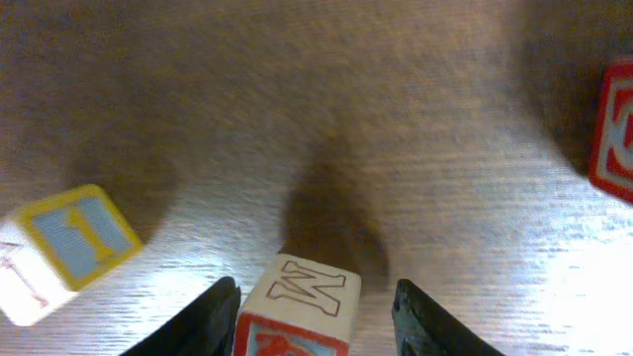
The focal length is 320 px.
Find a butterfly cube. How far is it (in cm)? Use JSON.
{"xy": [69, 237], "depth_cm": 10.1}
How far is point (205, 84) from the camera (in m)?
0.10
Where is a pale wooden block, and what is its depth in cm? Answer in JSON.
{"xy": [300, 308], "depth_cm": 8.3}
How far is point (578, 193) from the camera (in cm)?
8.6
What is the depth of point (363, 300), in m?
0.11
